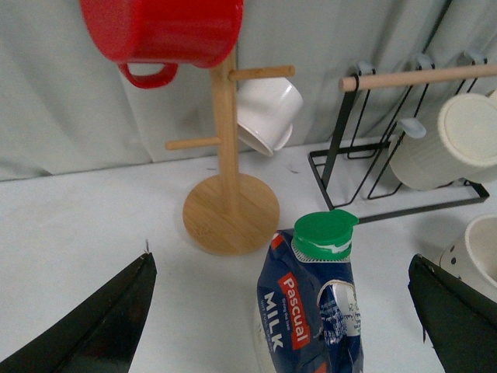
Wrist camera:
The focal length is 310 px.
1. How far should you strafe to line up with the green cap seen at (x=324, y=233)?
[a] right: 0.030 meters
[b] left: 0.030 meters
a
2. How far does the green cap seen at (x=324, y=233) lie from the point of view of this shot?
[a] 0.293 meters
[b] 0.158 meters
b
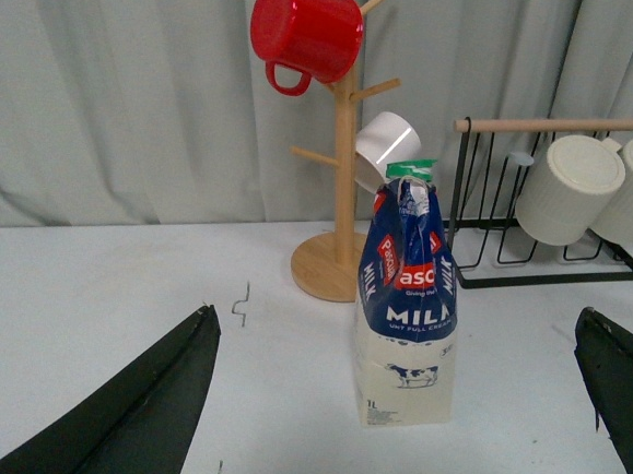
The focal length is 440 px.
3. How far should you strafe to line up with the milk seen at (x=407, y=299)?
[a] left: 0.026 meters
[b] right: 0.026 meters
b
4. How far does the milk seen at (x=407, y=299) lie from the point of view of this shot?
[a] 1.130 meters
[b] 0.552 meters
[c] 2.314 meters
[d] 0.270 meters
d
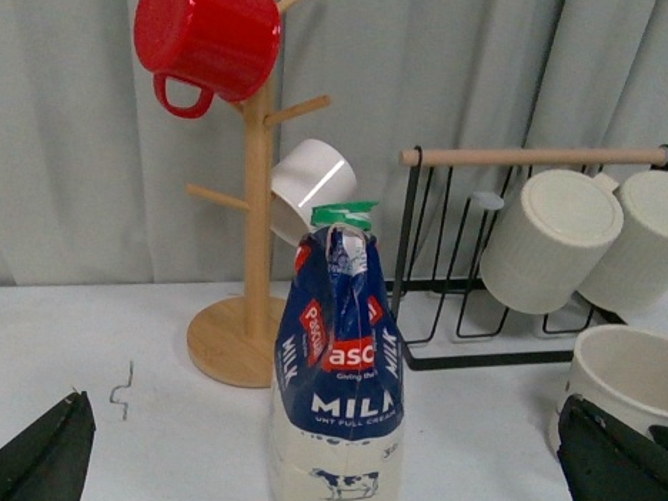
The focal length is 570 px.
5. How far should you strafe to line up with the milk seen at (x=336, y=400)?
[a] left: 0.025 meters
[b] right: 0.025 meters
b
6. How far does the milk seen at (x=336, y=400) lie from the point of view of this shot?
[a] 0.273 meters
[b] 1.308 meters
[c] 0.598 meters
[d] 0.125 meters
a
